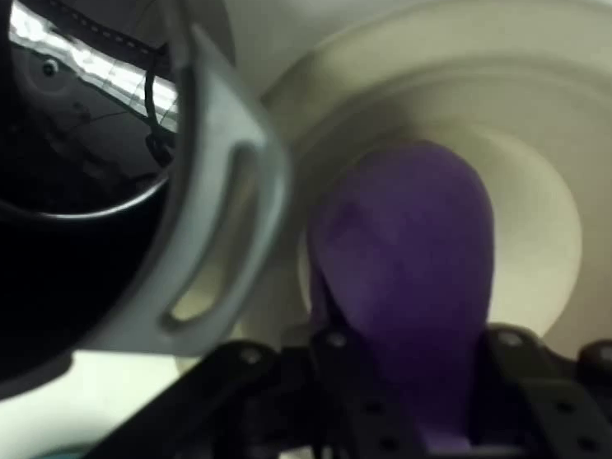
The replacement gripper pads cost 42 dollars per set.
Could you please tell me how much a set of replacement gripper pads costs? 42 dollars
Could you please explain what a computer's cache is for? A cache keeps recently or frequently used data close at hand so that the computer can get to it more quickly.
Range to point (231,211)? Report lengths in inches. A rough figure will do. 4 in
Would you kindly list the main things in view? There is a soft-looking purple object, a pale round dish, a shiny black container with a grey handle, and dark gripper fingers.
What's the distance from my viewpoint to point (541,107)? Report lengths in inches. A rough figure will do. 6 in
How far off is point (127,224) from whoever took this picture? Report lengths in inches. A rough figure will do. 7 in
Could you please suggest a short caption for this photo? Gripper view of a purple object
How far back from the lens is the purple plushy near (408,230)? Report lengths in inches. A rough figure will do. 5 in
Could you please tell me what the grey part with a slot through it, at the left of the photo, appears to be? It appears to be a handle on the side of a dark, shiny pot or similar container.
